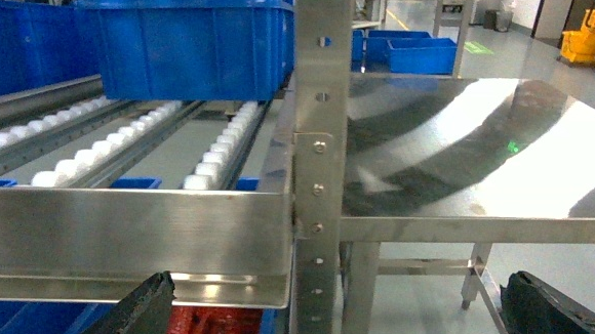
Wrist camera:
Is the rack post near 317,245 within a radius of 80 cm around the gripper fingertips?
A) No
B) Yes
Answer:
B)
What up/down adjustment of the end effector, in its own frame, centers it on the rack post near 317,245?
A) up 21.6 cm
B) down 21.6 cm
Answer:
B)
